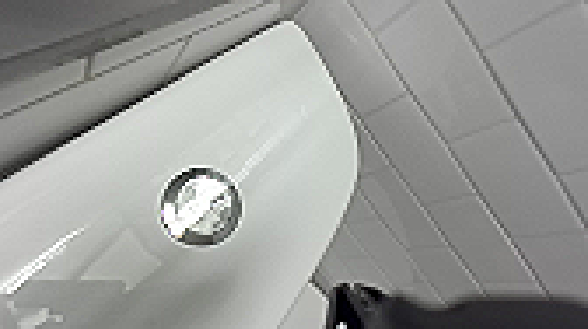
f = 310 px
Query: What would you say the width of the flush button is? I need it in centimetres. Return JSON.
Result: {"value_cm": 5.4}
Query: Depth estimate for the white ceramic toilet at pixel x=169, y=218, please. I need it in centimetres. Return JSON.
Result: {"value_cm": 21.0}
